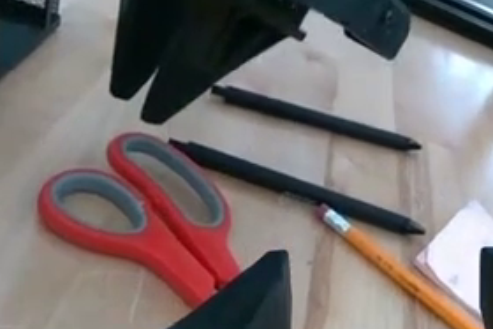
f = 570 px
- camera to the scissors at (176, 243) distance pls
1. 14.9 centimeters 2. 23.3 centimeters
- 2
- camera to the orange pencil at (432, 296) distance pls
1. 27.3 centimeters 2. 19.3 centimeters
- 1
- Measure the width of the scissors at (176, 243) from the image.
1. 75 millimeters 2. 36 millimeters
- 1
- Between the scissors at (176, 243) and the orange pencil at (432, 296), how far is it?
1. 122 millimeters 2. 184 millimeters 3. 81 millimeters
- 1
